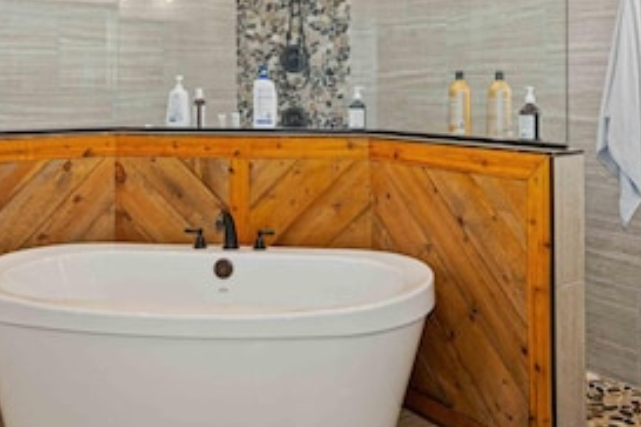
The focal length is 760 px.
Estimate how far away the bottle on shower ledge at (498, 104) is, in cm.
296.1
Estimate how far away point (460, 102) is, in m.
3.057
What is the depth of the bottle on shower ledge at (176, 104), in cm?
361.1
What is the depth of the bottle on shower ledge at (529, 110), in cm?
285.2
